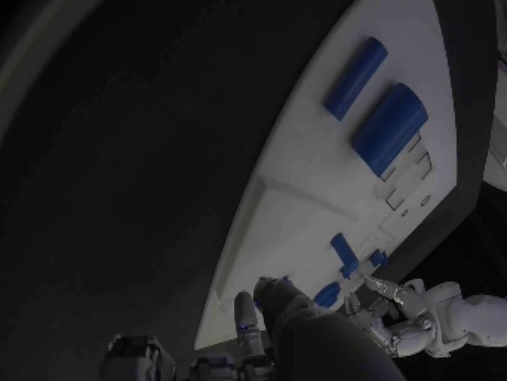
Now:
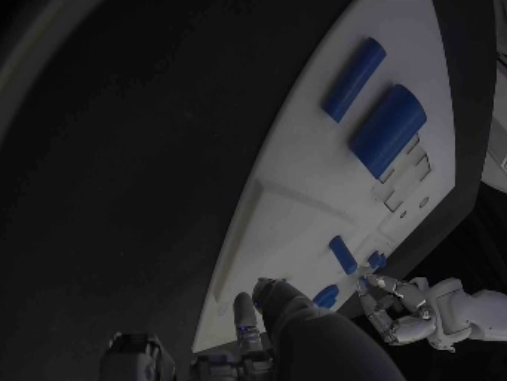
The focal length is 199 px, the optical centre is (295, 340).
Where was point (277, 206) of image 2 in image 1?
[280, 204]
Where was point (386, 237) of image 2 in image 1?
[387, 236]
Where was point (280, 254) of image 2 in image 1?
[283, 251]
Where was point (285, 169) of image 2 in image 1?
[287, 167]
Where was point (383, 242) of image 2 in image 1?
[384, 240]
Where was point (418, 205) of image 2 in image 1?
[420, 203]
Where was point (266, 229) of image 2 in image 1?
[268, 226]
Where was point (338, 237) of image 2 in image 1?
[340, 235]
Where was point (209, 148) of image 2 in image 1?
[213, 146]
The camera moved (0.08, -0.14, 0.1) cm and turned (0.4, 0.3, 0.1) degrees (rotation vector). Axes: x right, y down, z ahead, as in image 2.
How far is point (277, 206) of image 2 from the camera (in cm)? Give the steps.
Same point in image 1: (280, 204)
Lens distortion: too large to triangulate
Depth ≈ 13.3 cm
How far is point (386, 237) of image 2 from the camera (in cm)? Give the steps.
Same point in image 1: (387, 236)
Lens distortion: too large to triangulate
Depth ≈ 30.4 cm
